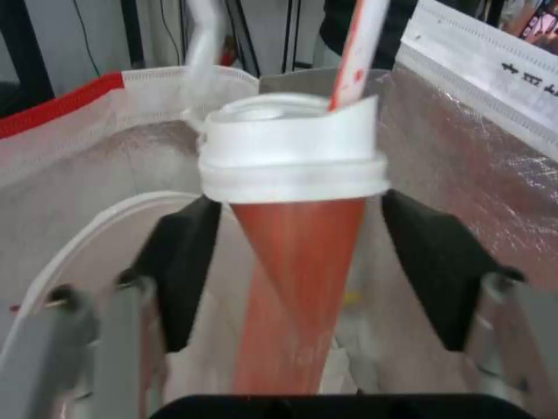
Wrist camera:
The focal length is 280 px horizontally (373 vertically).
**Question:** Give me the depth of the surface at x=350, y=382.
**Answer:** 34.6 cm

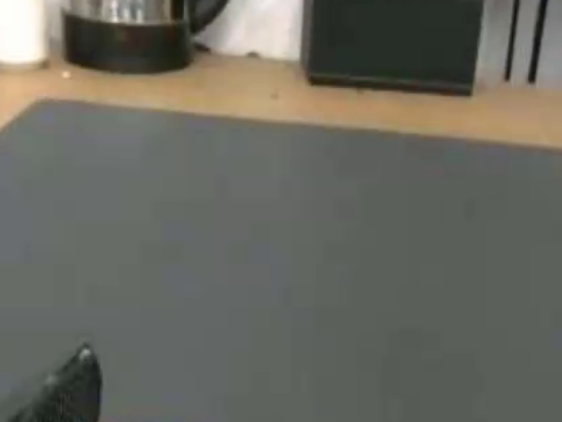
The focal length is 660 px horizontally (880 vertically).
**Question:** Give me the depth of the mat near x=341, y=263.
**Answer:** 40.1 cm

